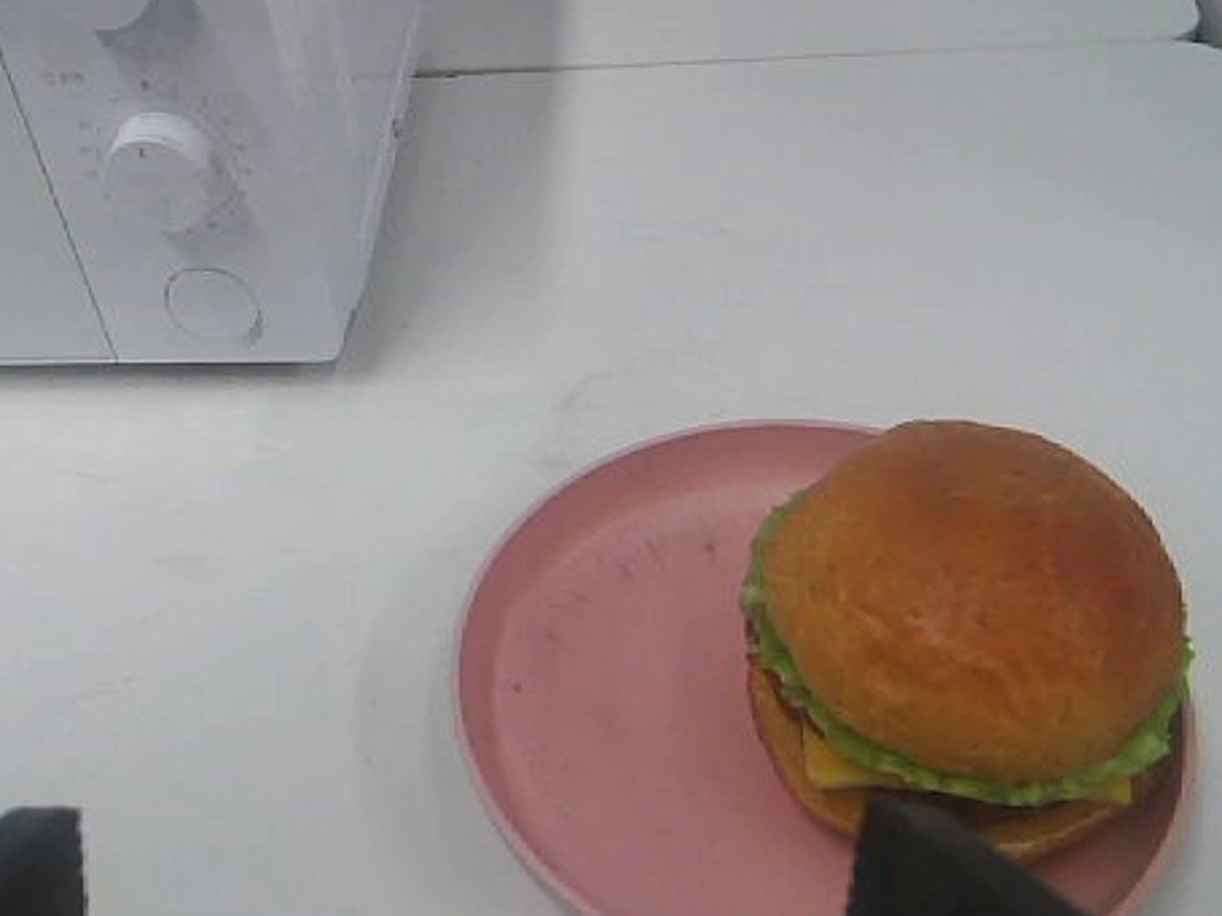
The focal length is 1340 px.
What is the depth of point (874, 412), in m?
0.511
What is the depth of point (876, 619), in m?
0.330
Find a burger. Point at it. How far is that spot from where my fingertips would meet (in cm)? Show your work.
Where the fingertips would meet: pixel (465, 903), depth ~ 12.0 cm
Burger: pixel (968, 621), depth ~ 32.0 cm
Forward = object depth - fingertip depth = 32.0 - 12.0 = 20.0 cm
Right of the fingertips ~ 12.0 cm
Down from the fingertips ~ -1.5 cm
Straight-line distance = sqrt(forward**2 + right**2 + down**2) = sqrt(20.0**2 + 12.0**2 + (-1.5)**2) = 23.4 cm
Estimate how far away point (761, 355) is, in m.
0.538
